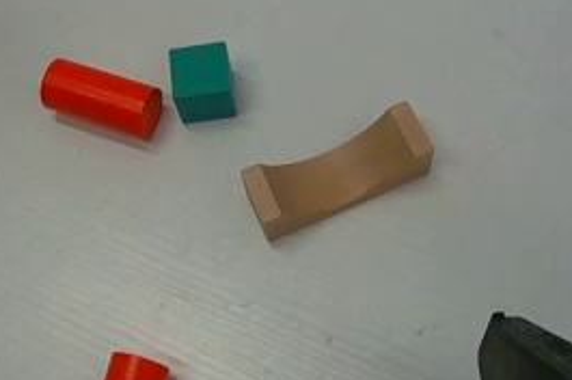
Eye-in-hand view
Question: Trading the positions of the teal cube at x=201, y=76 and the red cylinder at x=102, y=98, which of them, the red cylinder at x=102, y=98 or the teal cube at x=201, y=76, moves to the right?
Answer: the red cylinder

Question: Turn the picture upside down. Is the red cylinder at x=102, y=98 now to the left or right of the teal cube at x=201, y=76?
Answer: right

